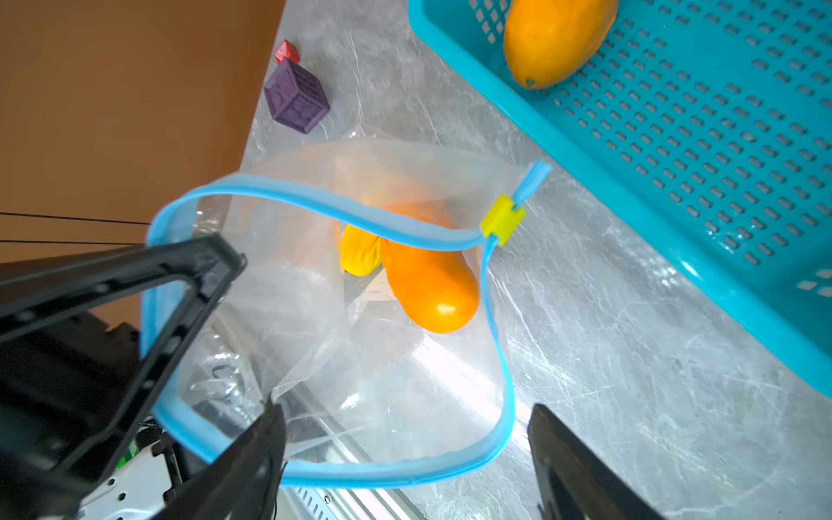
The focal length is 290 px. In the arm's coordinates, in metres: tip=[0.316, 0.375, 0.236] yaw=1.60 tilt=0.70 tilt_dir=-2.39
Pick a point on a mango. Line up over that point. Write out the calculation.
Mango: at (427, 288)
Going straight down, the gripper lands at: (518, 318)
Error right in the picture ≈ -0.039 m
Error up in the picture ≈ 0.033 m
Picture right, in the arm's axes = (cos(yaw), sin(yaw)) = (cos(1.60), sin(1.60)) = (-0.029, 1.000)
Picture up, in the arm's axes = (-sin(yaw), cos(yaw)) = (-1.000, -0.029)
Move = error right * picture right + error up * picture up = -0.039 * (-0.029, 1.000) + 0.033 * (-1.000, -0.029) = (-0.032, -0.040) m
New position = tip + move = (0.316, 0.375) + (-0.032, -0.040) = (0.284, 0.335) m
Length of the move = sqrt((-0.032)^2 + (-0.040)^2) = 0.051 m
Lined up already (within 0.02 m)? 0.051 >= 0.02, so no
